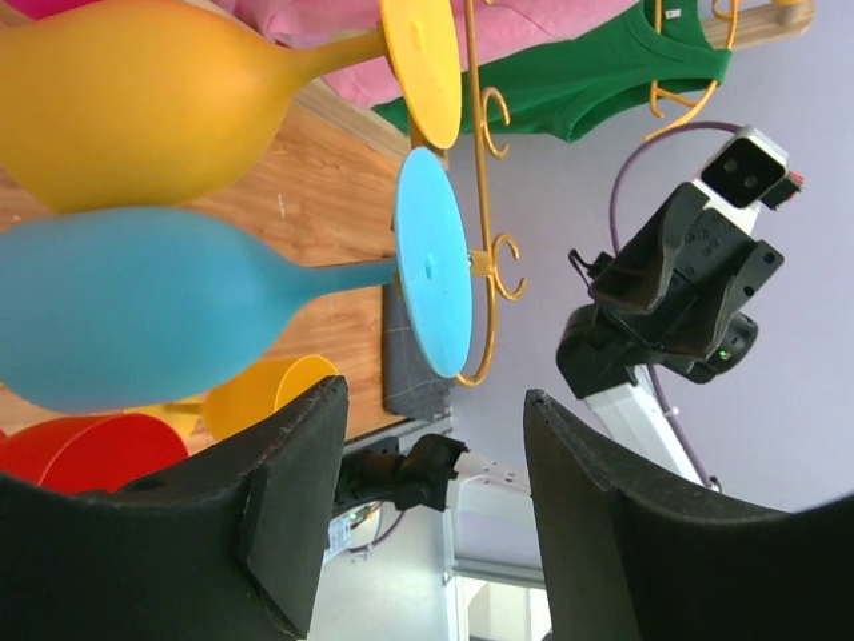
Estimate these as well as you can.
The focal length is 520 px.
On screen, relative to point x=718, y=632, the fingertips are higher.
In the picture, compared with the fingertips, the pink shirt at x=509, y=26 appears higher.
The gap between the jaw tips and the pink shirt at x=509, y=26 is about 375 mm.
